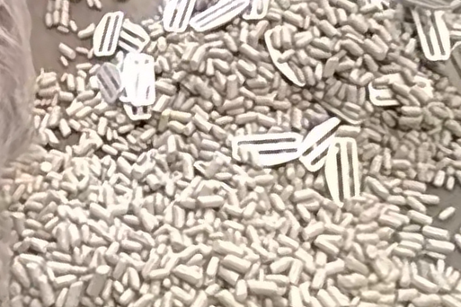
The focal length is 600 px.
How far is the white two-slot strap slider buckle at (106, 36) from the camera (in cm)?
63.9
